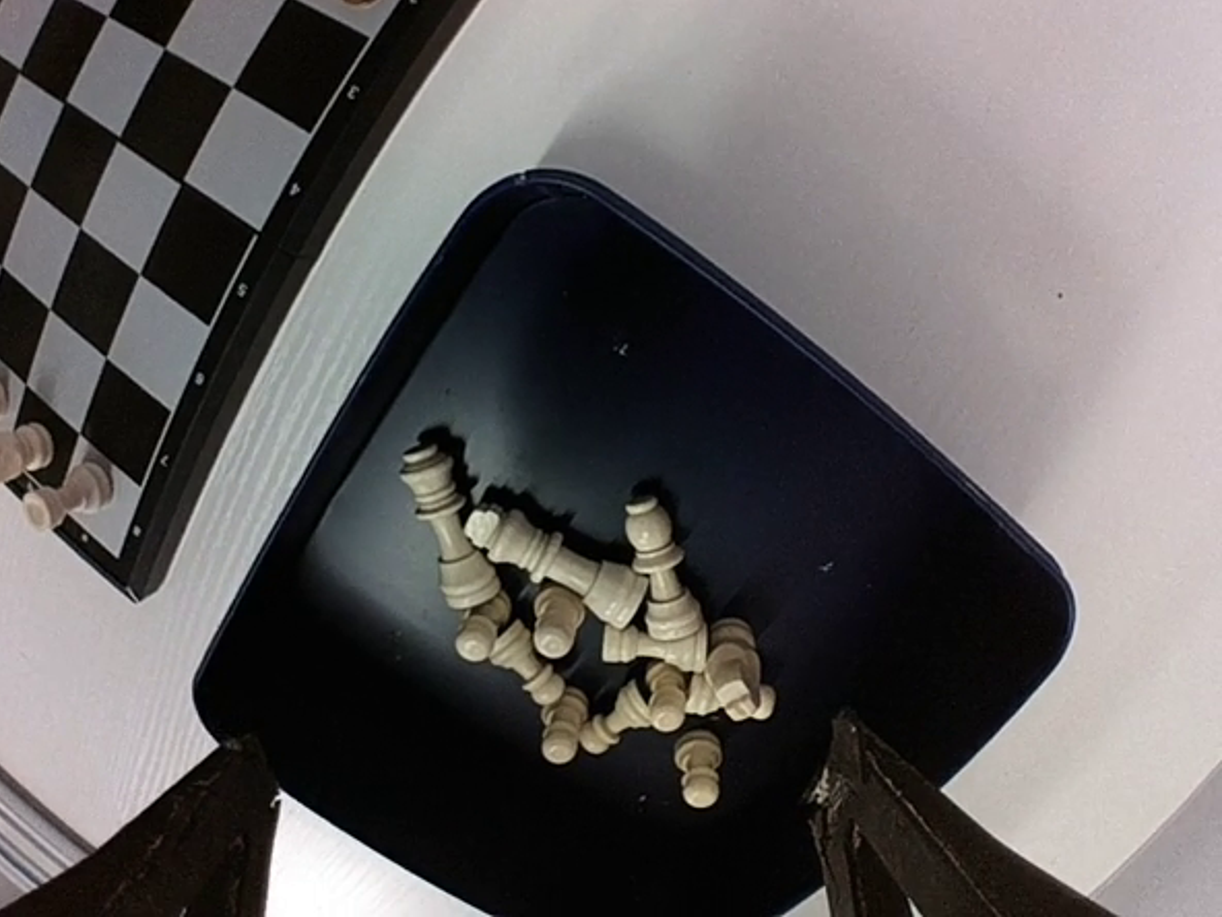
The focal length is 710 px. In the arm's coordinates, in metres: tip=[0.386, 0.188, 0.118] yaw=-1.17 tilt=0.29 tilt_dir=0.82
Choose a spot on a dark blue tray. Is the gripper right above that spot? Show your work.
Dark blue tray: pixel (568, 343)
Spot straight below the gripper: (590, 520)
Offset right in the picture ≈ -0.005 m
Offset up in the picture ≈ 0.052 m
Picture right, in the arm's axes = (cos(yaw), sin(yaw)) = (cos(-1.17), sin(-1.17)) = (0.390, -0.921)
Picture up, in the arm's axes = (-sin(yaw), cos(yaw)) = (0.921, 0.390)
Move = offset right * picture right + offset up * picture up = -0.005 * (0.390, -0.921) + 0.052 * (0.921, 0.390) = (0.046, 0.025) m
New position = tip + move = (0.386, 0.188) + (0.046, 0.025) = (0.432, 0.213) m
Distance to move = sqrt(0.046^2 + 0.025^2) = 0.052 m
Lined up (within 0.02 m)? 0.052 >= 0.02, so no
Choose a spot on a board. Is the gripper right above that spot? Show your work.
Board: pixel (145, 110)
Spot straight below the gripper: (590, 520)
Offset right in the picture ≈ -0.135 m
Offset up in the picture ≈ 0.131 m
Picture right, in the arm's axes = (cos(yaw), sin(yaw)) = (cos(-1.17), sin(-1.17)) = (0.390, -0.921)
Picture up, in the arm's axes = (-sin(yaw), cos(yaw)) = (0.921, 0.390)
Move = offset right * picture right + offset up * picture up = -0.135 * (0.390, -0.921) + 0.131 * (0.921, 0.390) = (0.068, 0.175) m
New position = tip + move = (0.386, 0.188) + (0.068, 0.175) = (0.454, 0.363) m
Distance to move = sqrt(0.068^2 + 0.175^2) = 0.188 m
Lined up (within 0.02 m)? 0.188 >= 0.02, so no
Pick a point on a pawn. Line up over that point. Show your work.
Pawn: pixel (696, 752)
Spot straight below the gripper: (590, 520)
Offset right in the picture ≈ 0.037 m
Offset up in the picture ≈ -0.080 m
Picture right, in the arm's axes = (cos(yaw), sin(yaw)) = (cos(-1.17), sin(-1.17)) = (0.390, -0.921)
Picture up, in the arm's axes = (-sin(yaw), cos(yaw)) = (0.921, 0.390)
Move = offset right * picture right + offset up * picture up = 0.037 * (0.390, -0.921) + (-0.080) * (0.921, 0.390) = (-0.059, -0.065) m
New position = tip + move = (0.386, 0.188) + (-0.059, -0.065) = (0.327, 0.123) m
Distance to move = sqrt((-0.059)^2 + (-0.065)^2) = 0.088 m
Already lined up (within 0.02 m)? 0.088 >= 0.02, so no
